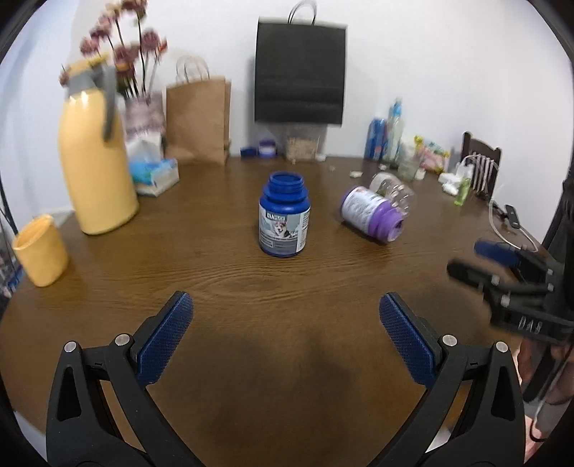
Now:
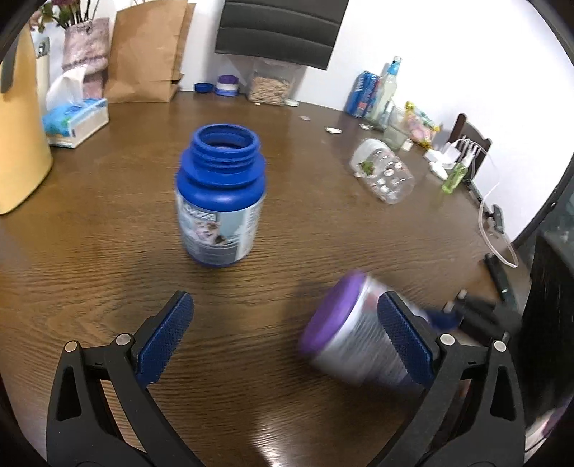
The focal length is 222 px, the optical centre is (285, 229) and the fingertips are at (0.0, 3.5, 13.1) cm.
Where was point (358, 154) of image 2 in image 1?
[372, 187]
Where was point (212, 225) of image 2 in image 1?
[283, 224]
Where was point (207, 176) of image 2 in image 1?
[278, 196]
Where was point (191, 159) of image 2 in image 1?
[268, 188]
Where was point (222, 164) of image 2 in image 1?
[285, 190]
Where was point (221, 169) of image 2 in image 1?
[285, 192]
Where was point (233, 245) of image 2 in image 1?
[294, 238]
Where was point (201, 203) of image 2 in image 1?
[276, 211]
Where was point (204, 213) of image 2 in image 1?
[279, 216]
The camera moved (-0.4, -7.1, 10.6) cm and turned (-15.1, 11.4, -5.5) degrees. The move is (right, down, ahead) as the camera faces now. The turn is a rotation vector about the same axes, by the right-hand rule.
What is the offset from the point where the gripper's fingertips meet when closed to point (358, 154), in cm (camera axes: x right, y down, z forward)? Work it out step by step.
Same point in image 1: (372, 187)
Lens distortion: too large to triangulate
Estimated depth ≈ 31.2 cm
Right of the camera ≈ 11.2 cm
Down from the camera ≈ -11.4 cm
Offset = (right, down, depth) - fingertips = (11.2, -11.4, 31.2) - (0.0, 3.5, 13.1) = (11.2, -14.9, 18.1) cm
Between the fingers? no
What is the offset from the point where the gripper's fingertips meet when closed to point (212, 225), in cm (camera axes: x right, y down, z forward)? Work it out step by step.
Same point in image 1: (283, 224)
Lens distortion: small
With the camera's turn undone = (283, 224) rotated by (15.1, -11.4, 5.5) degrees = (240, 160)
Shift in y = 160 - 225 = -65 px
Pixels from centre = 160 - 229 = -69 px
Depth = (focal length · move down - pixels from centre · move ahead) / shift = (222 · (-7.1) - (-69) · 10.6) / (-65) = (-1576.2 - (-731.4)) / (-65) = -844.8 / (-65) = 13.0 cm
Right of the camera ≈ -4.5 cm
Down from the camera ≈ -0.2 cm
Offset = (right, down, depth) - fingertips = (-4.5, -0.2, 13.0) - (0.0, 3.5, 13.1) = (-4.5, -3.7, -0.1) cm
Between the fingers? no
